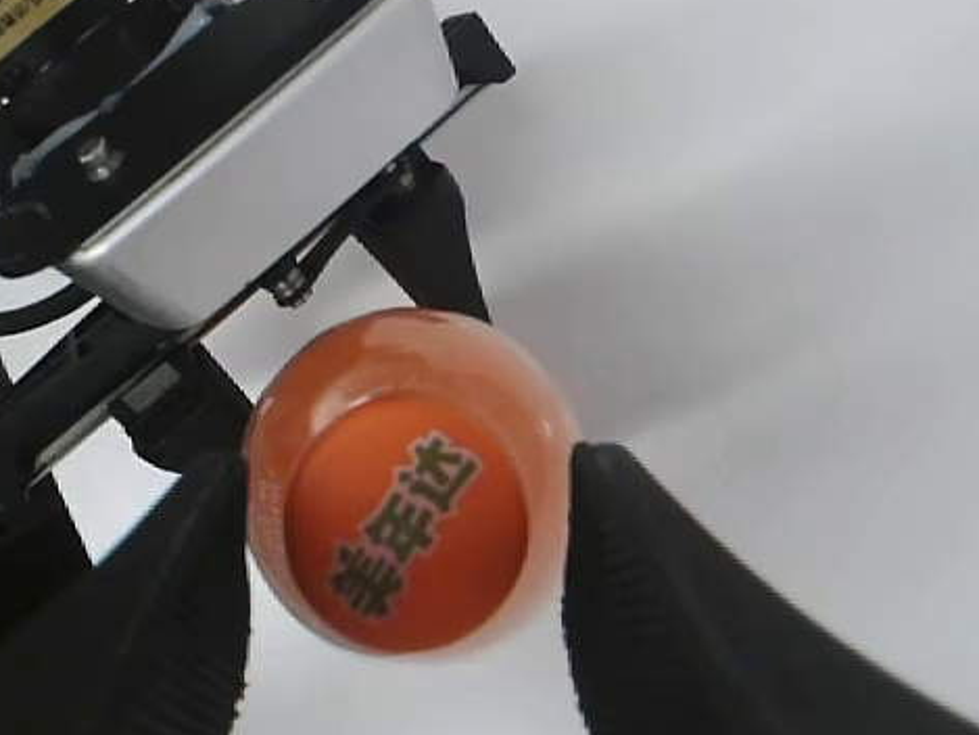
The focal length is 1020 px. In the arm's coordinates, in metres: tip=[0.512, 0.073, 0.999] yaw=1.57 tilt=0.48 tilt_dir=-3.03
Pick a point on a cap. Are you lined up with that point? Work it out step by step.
Cap: pixel (406, 518)
Spot straight below the gripper: (410, 528)
Gap right in the image ≈ 0.000 m
Gap up in the image ≈ 0.002 m
Image right, in the arm's axes = (cos(yaw), sin(yaw)) = (cos(1.57), sin(1.57)) = (0.001, 1.000)
Image up, in the arm's axes = (-sin(yaw), cos(yaw)) = (-1.000, 0.001)
Move = gap right · image right + gap up · image up = 0.000 · (0.001, 1.000) + 0.002 · (-1.000, 0.001) = (-0.002, 0.000) m
Goal = tip + move = (0.512, 0.073) + (-0.002, 0.000) = (0.510, 0.073) m
Distance to move = √((-0.002)² + 0.000²) = 0.002 m
Lined up (within 0.02 m)? 0.002 < 0.02, so yes
